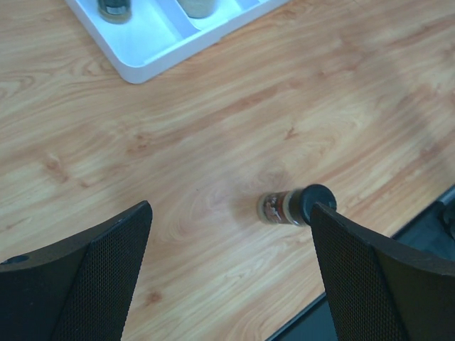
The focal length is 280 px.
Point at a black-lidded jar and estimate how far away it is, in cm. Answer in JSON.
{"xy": [289, 207], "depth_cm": 27.1}
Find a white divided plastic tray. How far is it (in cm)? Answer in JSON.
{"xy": [160, 37], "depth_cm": 33.8}
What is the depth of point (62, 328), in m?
0.073
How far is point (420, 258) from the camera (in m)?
0.076
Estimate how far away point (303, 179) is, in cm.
37.4
